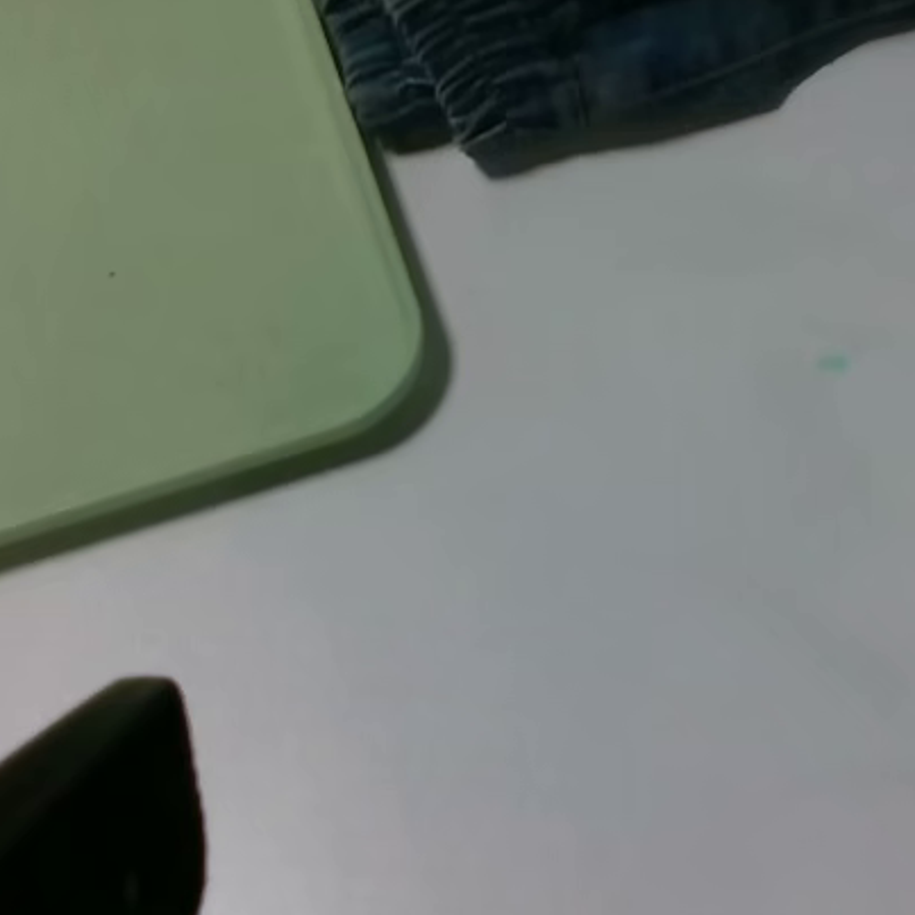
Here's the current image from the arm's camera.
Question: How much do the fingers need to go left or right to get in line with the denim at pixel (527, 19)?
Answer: 39 millimeters left

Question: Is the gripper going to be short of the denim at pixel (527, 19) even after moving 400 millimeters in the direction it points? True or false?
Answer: False

